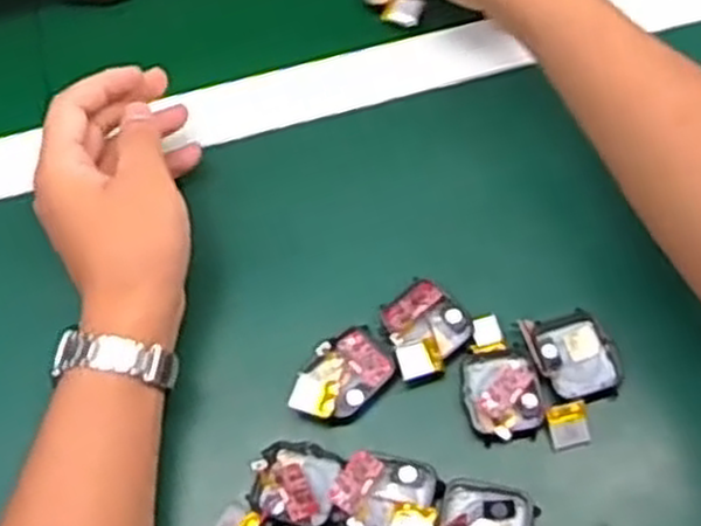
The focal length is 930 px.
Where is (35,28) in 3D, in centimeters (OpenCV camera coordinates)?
(-19.8, -14.7, 59.1)

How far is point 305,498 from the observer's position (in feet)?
1.442

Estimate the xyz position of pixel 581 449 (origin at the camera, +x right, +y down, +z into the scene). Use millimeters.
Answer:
(113, 91, 450)

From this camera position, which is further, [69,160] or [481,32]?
[481,32]

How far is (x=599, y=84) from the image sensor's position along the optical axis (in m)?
0.436

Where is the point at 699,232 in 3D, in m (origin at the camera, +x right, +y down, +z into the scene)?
(0.153, -0.014, 0.400)

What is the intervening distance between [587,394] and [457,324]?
73mm

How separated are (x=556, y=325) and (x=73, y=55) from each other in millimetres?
337

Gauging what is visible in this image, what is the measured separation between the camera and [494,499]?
1.438 ft

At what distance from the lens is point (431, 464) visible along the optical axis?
17.91 inches

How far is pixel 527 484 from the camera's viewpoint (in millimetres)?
446

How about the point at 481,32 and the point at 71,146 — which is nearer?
the point at 71,146

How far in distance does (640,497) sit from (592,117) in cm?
18.5

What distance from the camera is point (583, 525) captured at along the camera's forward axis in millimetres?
436

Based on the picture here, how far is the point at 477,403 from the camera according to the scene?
453mm

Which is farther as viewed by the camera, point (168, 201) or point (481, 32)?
point (481, 32)

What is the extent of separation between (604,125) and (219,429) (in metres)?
0.247

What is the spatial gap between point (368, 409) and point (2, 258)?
0.228 metres

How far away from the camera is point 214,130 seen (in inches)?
20.72

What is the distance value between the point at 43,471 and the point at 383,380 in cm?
16.4

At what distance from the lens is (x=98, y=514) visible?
400mm
